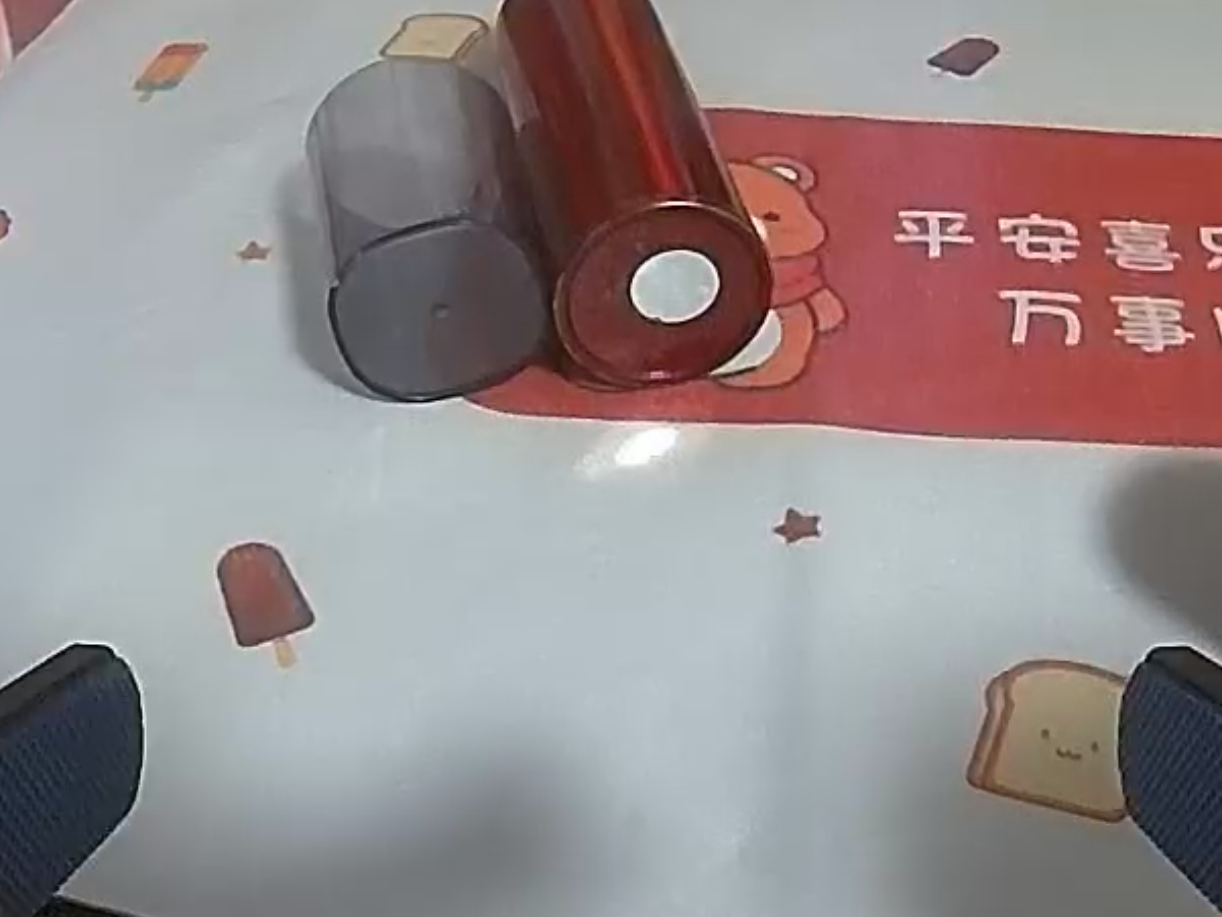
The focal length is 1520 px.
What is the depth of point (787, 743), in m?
0.338
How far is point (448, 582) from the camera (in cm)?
38.1
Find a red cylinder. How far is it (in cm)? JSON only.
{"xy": [655, 249], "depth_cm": 42.0}
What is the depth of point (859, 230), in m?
0.503
